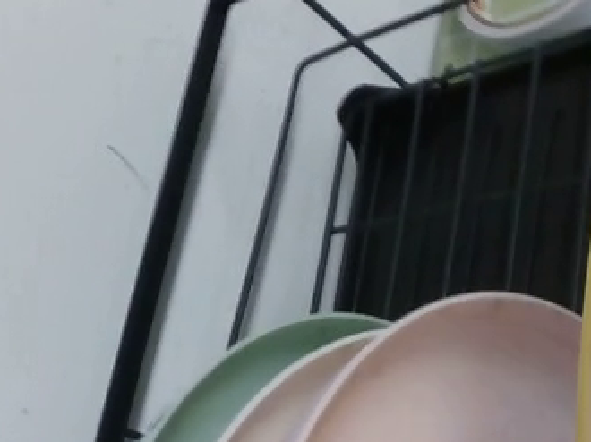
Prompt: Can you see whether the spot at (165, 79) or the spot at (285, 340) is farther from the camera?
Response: The spot at (165, 79).

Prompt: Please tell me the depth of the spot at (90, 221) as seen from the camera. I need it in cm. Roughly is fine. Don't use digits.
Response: Forty-two centimetres.

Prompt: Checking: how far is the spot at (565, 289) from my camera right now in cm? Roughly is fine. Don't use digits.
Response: Forty-four centimetres.

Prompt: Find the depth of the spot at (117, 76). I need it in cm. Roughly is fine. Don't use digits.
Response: Forty-four centimetres.

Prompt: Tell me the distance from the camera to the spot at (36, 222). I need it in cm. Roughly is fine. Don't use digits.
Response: Forty-one centimetres.

